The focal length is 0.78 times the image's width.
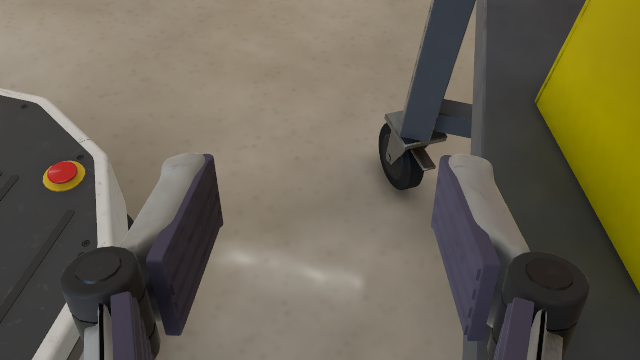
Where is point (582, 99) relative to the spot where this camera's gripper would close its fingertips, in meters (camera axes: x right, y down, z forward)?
(0.161, -0.059, 0.176)

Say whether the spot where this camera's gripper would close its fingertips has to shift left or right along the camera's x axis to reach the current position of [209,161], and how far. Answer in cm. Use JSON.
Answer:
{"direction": "left", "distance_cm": 3.2}

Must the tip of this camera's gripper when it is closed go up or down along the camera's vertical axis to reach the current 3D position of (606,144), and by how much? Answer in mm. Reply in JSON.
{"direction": "up", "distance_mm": 29}

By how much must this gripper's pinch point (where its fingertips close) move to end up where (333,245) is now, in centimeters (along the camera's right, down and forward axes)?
(2.2, 10.4, 73.1)

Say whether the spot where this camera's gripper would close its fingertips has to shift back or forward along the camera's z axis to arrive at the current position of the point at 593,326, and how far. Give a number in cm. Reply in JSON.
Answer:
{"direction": "forward", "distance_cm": 12.0}

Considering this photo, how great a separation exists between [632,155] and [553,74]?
92 millimetres

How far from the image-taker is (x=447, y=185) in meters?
0.128

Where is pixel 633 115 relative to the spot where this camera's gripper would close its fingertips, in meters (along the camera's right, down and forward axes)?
(0.167, -0.043, 0.133)

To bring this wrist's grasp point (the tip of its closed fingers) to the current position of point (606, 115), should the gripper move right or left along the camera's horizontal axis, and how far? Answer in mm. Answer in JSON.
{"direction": "right", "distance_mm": 164}

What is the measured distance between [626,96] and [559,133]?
0.213 ft

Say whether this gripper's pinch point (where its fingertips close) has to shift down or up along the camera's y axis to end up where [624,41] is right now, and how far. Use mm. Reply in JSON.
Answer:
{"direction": "up", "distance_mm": 84}

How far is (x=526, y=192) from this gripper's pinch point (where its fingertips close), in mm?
216

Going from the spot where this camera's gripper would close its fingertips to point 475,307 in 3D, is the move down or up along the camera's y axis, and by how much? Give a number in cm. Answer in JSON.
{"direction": "down", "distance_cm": 1.9}

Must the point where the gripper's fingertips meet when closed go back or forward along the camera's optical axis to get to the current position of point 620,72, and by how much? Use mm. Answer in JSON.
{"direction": "forward", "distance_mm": 142}

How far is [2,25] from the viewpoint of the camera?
47.50 inches

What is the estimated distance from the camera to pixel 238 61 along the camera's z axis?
3.857 feet

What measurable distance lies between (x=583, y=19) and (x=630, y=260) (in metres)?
0.147

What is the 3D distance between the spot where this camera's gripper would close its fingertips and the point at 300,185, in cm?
81.3

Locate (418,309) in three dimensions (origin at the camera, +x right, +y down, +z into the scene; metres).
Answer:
(0.157, 0.206, 0.801)

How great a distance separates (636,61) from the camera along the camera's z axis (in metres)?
0.266
